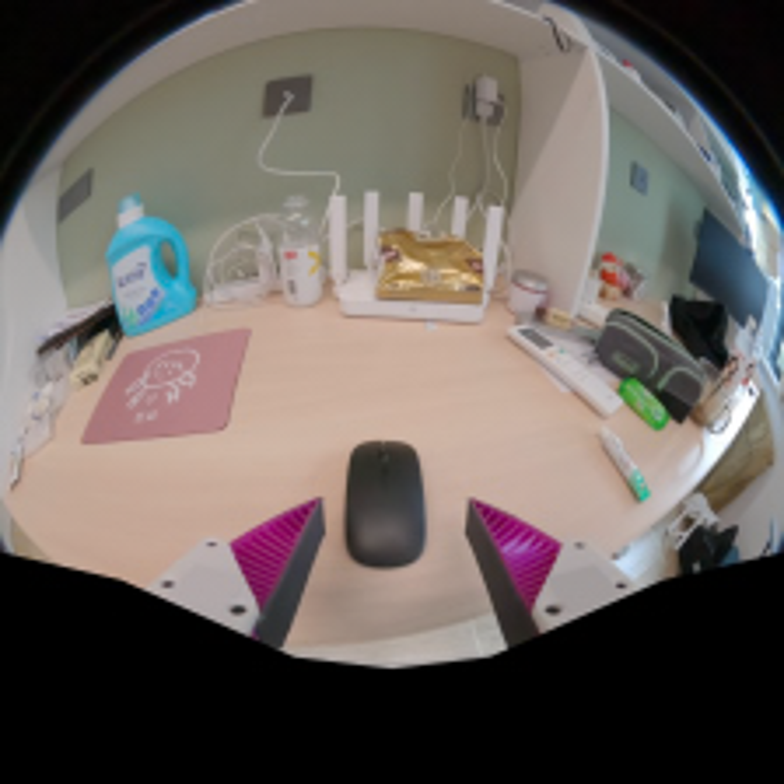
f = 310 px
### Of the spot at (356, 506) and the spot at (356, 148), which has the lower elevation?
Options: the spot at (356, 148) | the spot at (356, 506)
the spot at (356, 506)

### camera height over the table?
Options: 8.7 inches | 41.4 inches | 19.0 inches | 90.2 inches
8.7 inches

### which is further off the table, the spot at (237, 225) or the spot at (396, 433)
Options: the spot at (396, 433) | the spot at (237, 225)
the spot at (237, 225)

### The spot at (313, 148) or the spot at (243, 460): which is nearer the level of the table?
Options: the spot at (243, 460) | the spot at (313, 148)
the spot at (243, 460)

